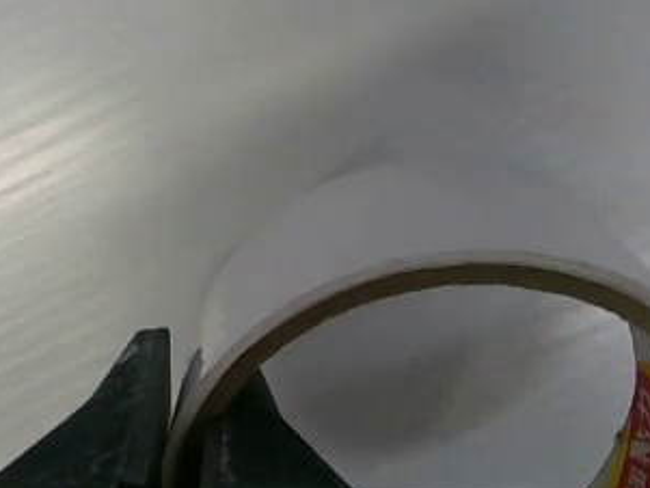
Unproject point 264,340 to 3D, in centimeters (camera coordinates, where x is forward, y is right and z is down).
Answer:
(10.4, -0.8, 1.2)

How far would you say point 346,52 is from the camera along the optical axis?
17.2 centimetres

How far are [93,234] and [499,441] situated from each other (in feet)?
0.33

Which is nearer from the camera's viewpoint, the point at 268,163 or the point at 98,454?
the point at 98,454

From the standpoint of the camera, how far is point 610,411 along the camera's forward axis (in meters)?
0.19

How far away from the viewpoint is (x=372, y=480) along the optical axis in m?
0.19

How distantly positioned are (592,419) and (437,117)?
0.248 feet

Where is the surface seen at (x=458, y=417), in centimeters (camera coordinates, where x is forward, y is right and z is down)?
(18.8, 2.9, 3.8)

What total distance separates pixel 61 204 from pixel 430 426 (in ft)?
0.30

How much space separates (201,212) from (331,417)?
0.174ft

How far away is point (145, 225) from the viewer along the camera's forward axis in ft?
0.56

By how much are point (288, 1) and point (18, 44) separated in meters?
0.05

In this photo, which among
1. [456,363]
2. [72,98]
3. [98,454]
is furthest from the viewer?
[456,363]

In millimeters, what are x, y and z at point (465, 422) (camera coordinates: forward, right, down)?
(189, 30, 39)

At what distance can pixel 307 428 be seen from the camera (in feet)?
0.61

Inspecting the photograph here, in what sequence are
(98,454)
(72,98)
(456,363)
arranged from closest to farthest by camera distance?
(98,454) → (72,98) → (456,363)

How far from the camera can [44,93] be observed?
0.540ft

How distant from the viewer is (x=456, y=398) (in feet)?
0.61

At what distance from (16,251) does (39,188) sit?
0.01 meters

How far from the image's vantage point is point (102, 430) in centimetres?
9.6

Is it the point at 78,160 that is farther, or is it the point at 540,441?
the point at 540,441

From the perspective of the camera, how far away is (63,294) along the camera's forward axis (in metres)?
0.17
